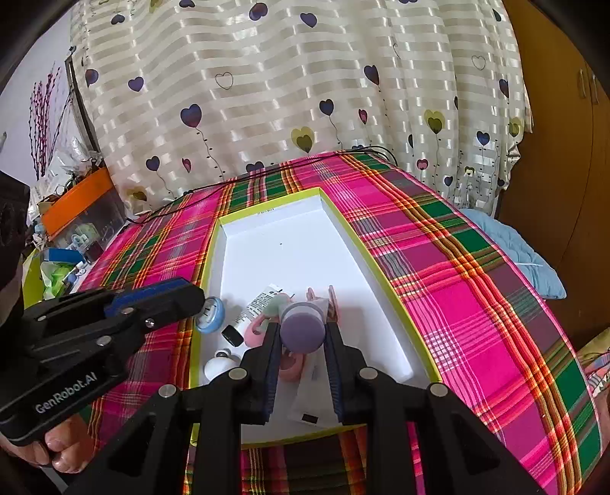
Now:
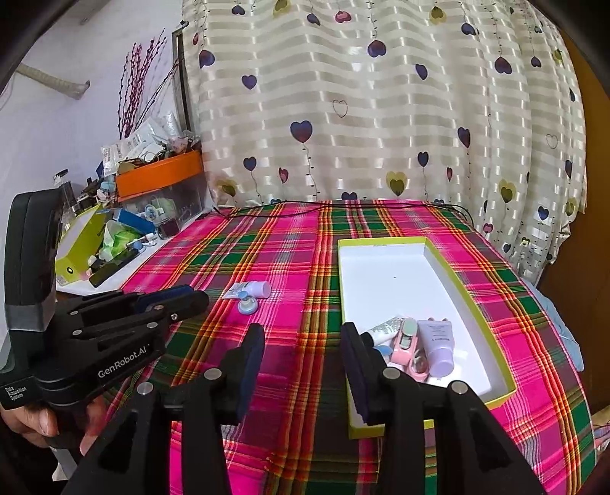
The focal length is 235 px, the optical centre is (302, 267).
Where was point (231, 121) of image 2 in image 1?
[125, 128]
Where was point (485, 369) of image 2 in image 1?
[401, 345]
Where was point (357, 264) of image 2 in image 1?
[244, 239]
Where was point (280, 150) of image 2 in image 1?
[179, 141]
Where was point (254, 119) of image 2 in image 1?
[146, 119]
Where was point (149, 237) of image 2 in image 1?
[79, 266]
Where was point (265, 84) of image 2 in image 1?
[152, 81]
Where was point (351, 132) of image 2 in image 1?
[242, 101]
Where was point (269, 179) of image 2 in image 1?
[174, 174]
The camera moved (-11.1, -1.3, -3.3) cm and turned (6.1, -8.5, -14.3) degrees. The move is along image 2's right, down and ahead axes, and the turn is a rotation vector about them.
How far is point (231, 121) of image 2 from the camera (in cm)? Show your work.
Same point in image 1: (125, 128)
Lens distortion: too large to triangulate
Depth by eye ≈ 55.3 cm
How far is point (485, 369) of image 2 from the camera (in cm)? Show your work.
Same point in image 1: (401, 345)
Lens distortion: too large to triangulate
Depth by eye ≈ 16.8 cm
